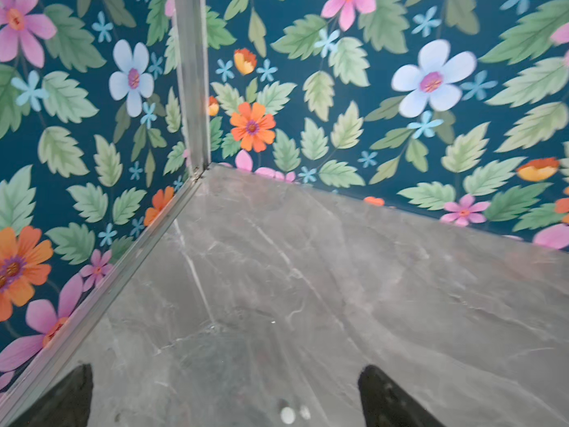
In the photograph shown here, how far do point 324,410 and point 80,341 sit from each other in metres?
0.269

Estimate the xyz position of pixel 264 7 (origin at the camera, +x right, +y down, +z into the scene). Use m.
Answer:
(-0.033, -0.282, 0.413)

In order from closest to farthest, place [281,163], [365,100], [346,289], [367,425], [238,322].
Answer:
1. [367,425]
2. [238,322]
3. [346,289]
4. [365,100]
5. [281,163]

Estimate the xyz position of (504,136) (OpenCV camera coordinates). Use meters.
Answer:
(0.294, -0.097, 0.447)

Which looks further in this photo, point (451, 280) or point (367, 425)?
point (451, 280)

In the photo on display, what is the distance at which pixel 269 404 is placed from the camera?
0.861ft

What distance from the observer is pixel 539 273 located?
453 mm

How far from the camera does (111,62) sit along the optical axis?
321 mm

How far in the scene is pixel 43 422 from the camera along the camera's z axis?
5.7 cm

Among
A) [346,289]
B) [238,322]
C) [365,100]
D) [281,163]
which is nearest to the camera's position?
[238,322]

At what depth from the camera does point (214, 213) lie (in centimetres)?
44.1

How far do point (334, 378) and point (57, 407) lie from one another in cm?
27.9

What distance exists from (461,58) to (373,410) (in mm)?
442

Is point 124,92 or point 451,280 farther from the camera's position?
point 451,280

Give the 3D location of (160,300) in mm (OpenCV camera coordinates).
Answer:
(-156, 102, 315)

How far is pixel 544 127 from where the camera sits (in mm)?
431

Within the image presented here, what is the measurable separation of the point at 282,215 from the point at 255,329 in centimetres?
19.5

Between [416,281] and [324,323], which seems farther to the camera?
[416,281]

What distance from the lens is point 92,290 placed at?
342 millimetres

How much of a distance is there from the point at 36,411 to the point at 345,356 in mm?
300

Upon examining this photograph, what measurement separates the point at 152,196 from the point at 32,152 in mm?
218

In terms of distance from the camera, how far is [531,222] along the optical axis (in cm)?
50.5

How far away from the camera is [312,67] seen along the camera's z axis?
44.6cm
